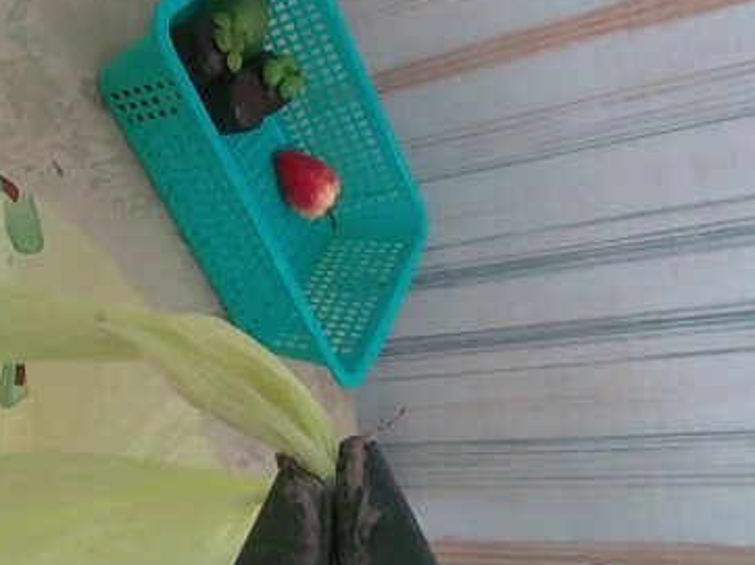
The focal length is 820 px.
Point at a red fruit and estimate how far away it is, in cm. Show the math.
Position in the image: (307, 182)
Endpoints: (307, 153), (307, 217)
Span in the image = 217 − 153 = 64 px
Real span ≈ 6.4 cm
Distance from the camera = focal length × real span ÷ span in the image = 820 × 6.4 ÷ 64 = 82.0 cm
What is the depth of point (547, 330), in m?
0.831
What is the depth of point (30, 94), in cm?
57.4
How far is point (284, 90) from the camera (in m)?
0.750
